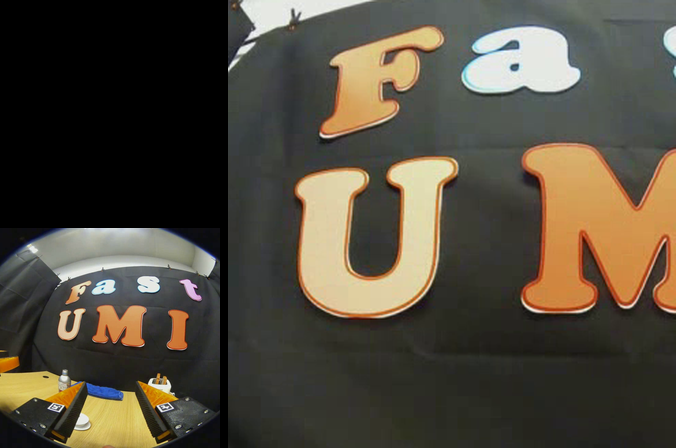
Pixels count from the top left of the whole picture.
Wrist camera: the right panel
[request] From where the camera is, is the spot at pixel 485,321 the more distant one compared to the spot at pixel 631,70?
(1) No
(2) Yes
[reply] 1
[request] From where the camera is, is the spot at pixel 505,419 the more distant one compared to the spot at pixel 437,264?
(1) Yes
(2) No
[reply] 2
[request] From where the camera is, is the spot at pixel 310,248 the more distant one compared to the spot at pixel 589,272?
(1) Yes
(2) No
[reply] 1
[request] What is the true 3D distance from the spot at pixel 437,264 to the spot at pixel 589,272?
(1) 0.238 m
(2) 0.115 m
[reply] 1
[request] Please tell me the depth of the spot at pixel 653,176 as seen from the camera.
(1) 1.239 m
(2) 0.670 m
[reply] 2
